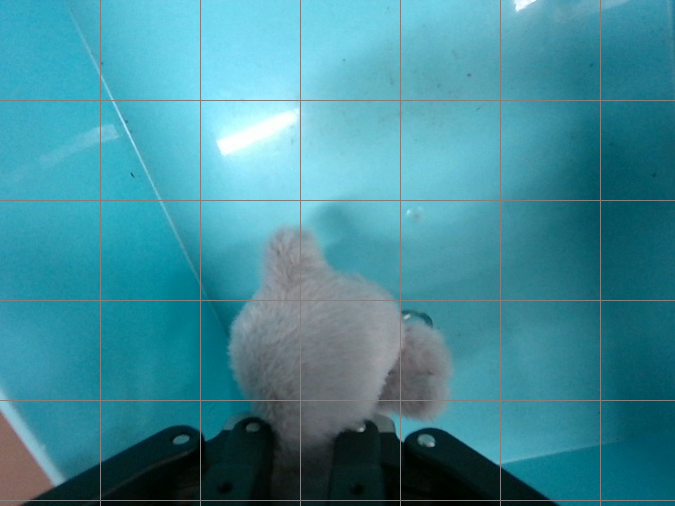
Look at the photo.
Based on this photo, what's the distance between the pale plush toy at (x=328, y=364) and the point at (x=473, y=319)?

0.094 m

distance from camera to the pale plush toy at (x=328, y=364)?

0.127 m

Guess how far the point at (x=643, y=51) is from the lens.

0.155 m

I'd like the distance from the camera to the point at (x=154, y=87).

0.172 m

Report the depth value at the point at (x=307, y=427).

0.117 m

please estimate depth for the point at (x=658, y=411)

0.206 m

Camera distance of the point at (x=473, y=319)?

0.194 m

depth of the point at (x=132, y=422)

0.141 m

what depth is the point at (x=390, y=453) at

0.113 m

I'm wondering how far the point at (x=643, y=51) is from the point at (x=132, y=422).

0.232 m

